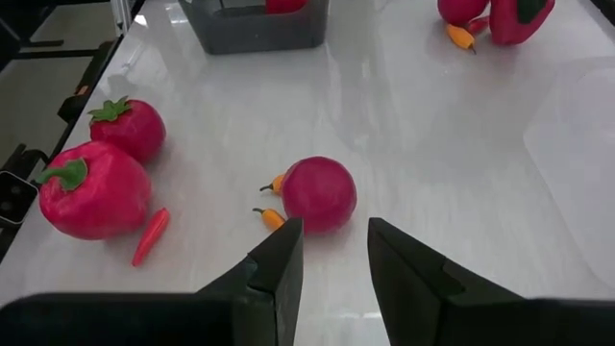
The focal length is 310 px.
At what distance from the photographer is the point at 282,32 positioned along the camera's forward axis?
41.6 centimetres

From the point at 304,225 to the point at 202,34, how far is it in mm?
313

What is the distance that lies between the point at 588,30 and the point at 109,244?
65.3 centimetres

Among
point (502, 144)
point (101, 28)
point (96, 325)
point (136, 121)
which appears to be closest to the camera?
point (96, 325)

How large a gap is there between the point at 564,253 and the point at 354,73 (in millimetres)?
296

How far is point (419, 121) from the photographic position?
1.178 feet

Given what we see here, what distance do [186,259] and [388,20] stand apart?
1.420 ft

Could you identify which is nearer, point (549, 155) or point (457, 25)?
point (549, 155)

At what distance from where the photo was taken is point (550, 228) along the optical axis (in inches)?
11.06

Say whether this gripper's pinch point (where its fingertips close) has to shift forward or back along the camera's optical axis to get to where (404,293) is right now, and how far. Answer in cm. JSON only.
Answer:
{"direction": "back", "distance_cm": 3.3}

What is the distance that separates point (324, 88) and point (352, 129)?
0.248 feet

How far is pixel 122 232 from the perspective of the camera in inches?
10.93

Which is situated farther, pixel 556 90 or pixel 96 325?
pixel 556 90

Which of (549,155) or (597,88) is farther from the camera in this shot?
(597,88)

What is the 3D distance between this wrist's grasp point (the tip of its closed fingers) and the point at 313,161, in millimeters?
163

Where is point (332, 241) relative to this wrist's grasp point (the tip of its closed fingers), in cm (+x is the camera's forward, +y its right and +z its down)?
(17.8, 1.0, 4.3)

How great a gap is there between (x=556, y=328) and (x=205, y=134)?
372 mm

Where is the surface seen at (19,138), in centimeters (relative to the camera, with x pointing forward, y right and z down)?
(158.5, -149.1, -18.7)

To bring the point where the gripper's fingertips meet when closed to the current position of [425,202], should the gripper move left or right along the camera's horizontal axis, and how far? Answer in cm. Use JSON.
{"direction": "right", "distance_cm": 10.1}

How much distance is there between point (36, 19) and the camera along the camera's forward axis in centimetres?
221.2

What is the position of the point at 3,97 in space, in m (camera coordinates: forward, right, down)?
(1.771, -1.755, -0.444)

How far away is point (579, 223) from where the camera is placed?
282 mm

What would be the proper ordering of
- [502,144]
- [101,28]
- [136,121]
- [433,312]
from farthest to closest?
[101,28]
[502,144]
[136,121]
[433,312]

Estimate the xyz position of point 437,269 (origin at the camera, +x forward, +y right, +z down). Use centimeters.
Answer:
(6.9, 2.8, 2.1)

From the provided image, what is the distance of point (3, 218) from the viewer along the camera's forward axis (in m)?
0.298

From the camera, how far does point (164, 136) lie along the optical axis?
1.135 ft

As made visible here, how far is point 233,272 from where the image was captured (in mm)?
66
